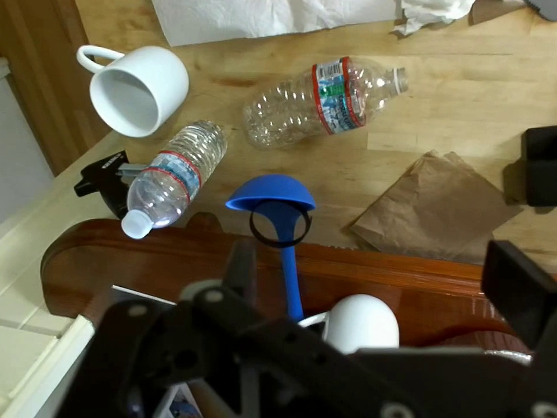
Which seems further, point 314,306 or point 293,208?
point 314,306

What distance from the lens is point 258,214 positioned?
0.444m

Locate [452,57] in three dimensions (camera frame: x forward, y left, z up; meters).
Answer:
(0.444, -0.183, 0.160)

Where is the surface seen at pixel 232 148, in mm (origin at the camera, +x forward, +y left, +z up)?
(588, 62, 84)

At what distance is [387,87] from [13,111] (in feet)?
5.963

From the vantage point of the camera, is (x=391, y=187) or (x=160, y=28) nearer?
(x=160, y=28)

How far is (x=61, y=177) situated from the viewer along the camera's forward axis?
96.3 centimetres

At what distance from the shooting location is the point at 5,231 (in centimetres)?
82.0

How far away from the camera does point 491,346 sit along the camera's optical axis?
17.05 inches

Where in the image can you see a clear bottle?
[337, 95]

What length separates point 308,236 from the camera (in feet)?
2.134

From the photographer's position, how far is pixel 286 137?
0.516 metres

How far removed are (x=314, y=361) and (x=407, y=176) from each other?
490 millimetres

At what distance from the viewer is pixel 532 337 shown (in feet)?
0.419

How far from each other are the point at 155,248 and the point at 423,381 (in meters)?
0.469

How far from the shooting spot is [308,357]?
8.5 cm

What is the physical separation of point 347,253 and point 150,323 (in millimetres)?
389

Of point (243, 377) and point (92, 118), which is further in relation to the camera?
point (92, 118)

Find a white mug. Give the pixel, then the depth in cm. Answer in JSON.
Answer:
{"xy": [366, 325], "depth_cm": 42.8}

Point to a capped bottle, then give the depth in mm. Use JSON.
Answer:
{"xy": [174, 173], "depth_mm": 471}
